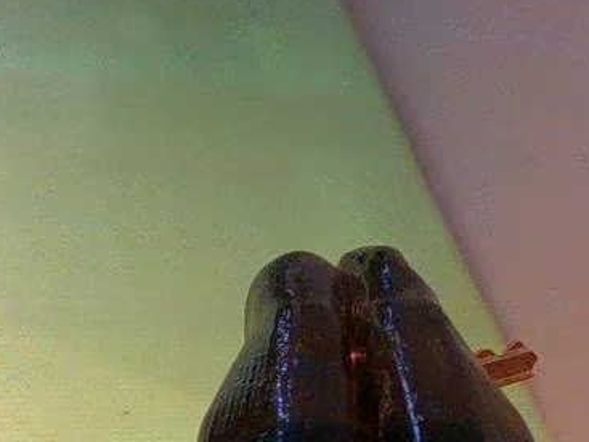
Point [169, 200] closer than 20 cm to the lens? no
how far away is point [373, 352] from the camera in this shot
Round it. From where the picture was taken, point [373, 352] is about 7 cm away.
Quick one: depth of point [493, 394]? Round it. Seen from the camera, point [493, 394] lies at a depth of 7 cm.
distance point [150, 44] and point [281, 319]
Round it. The real-world distance between point [150, 44] and point [281, 319] is approximately 46 cm.
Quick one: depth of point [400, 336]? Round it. From the viewpoint of this photo, point [400, 336] is 7 cm away.
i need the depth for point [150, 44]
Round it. The camera is separated from point [150, 44] by 49 cm.
